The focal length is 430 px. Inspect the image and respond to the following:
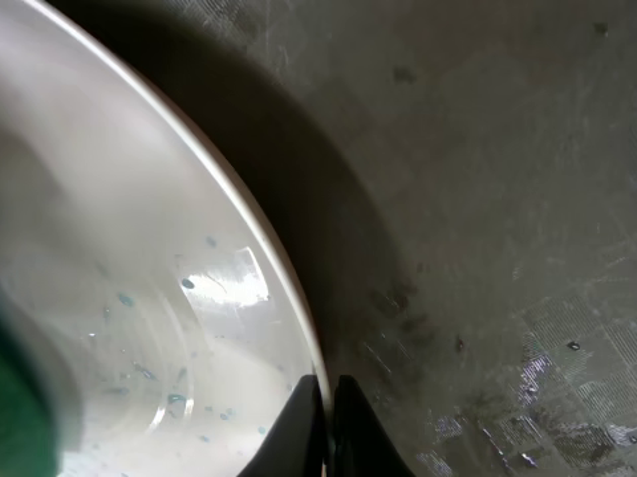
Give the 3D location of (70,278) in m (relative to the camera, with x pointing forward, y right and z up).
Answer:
(0.107, -0.061, -0.010)

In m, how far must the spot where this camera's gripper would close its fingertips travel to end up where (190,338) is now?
0.037

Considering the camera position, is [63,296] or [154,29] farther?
[63,296]

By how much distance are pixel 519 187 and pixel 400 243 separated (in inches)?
0.99

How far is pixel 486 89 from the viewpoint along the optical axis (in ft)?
0.243

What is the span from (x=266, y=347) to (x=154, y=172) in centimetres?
4.7

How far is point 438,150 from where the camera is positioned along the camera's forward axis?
0.262ft

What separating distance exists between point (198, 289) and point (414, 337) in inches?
2.00

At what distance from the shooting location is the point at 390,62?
0.075 m

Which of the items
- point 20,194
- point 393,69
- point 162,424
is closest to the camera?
point 393,69

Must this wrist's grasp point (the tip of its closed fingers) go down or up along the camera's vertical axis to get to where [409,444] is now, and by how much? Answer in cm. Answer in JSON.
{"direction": "down", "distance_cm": 2.0}

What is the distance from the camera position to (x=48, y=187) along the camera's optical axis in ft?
0.319

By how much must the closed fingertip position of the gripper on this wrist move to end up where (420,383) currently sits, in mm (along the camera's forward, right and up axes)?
(8, 23, 0)

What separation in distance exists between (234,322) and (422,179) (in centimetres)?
5.4

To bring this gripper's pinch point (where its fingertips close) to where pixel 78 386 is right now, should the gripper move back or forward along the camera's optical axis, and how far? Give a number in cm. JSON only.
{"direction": "forward", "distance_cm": 2.8}

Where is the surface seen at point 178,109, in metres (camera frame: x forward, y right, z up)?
(0.085, -0.027, 0.026)

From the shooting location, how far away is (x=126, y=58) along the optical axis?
0.084 m

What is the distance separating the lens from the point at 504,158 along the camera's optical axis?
78 millimetres

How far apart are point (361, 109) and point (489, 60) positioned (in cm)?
2.3

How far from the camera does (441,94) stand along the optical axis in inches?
2.99

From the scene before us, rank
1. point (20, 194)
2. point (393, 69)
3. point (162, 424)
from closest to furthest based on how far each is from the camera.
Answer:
point (393, 69)
point (20, 194)
point (162, 424)

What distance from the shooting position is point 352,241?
9.1cm

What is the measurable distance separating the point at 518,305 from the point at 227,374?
0.071 m

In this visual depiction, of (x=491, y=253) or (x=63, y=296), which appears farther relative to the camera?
(x=63, y=296)

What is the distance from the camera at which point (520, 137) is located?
3.00 inches

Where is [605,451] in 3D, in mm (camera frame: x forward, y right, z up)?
(101, 69, -51)
